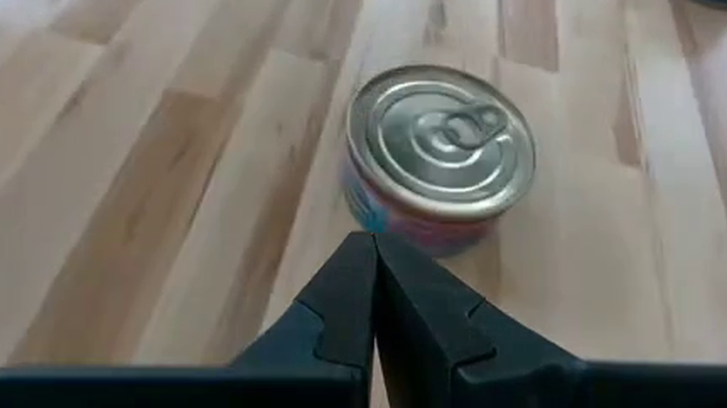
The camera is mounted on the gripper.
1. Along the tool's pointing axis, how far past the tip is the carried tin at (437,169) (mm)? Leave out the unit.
120
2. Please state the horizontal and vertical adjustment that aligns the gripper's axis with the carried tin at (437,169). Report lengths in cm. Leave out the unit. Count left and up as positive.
[-3.6, -2.6]
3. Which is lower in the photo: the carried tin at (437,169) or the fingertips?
the fingertips
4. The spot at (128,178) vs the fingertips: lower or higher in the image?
higher
